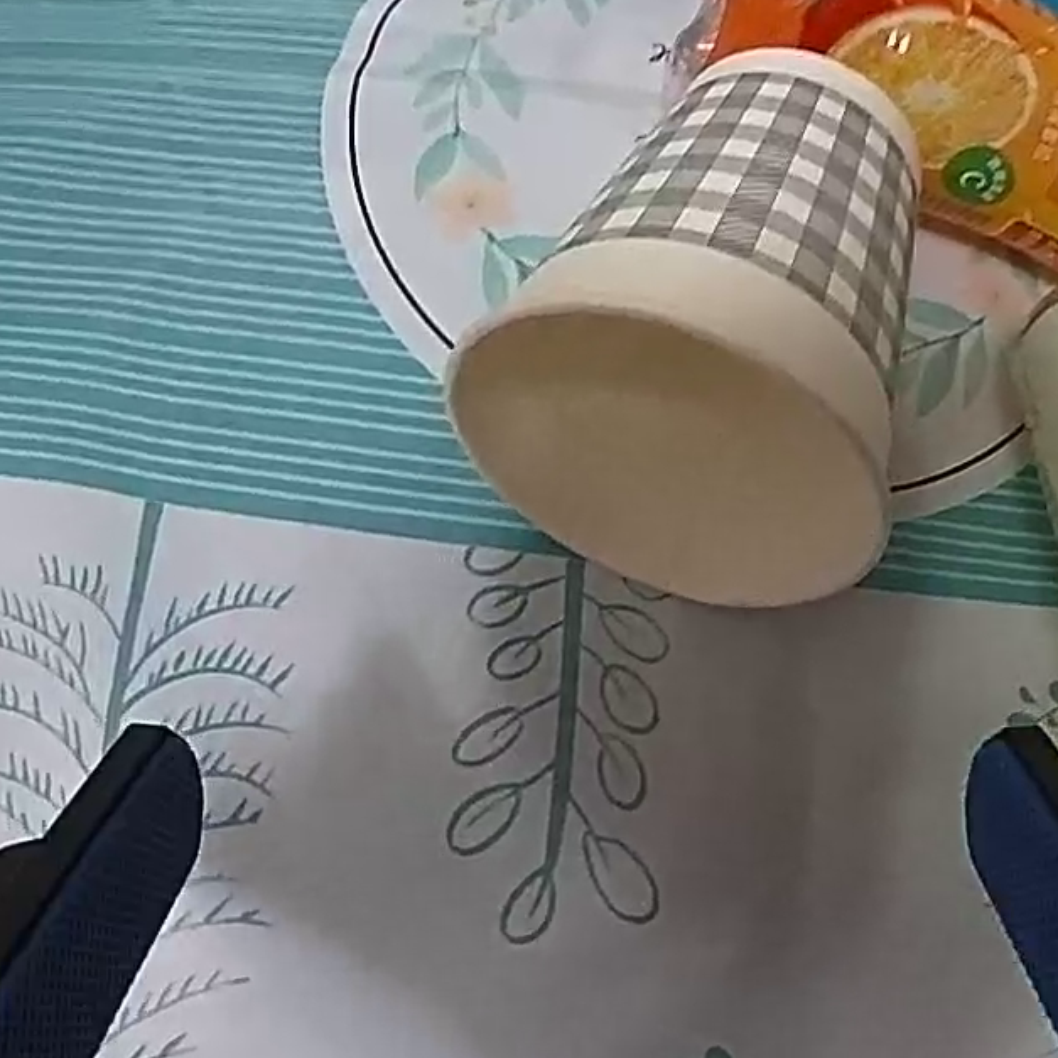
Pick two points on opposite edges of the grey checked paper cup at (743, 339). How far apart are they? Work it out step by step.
Real span ~ 5.9 cm
Edge pixels: (591, 202), (885, 468)
Span in pixels = sqrt((885 - 591)**2 + (468 - 202)**2) = 396 px
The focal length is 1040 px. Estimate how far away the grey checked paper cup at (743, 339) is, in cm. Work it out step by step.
Depth = focal length * real span / span in pixels = 1040 * 5.9 / 396 = 15.5 cm
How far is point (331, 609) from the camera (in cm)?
18.2
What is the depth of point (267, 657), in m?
0.177
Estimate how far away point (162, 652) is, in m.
0.174
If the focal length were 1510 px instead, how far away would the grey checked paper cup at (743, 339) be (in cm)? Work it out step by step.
Depth = focal length * real span / span in pixels = 1510 * 5.9 / 396 = 22.5 cm
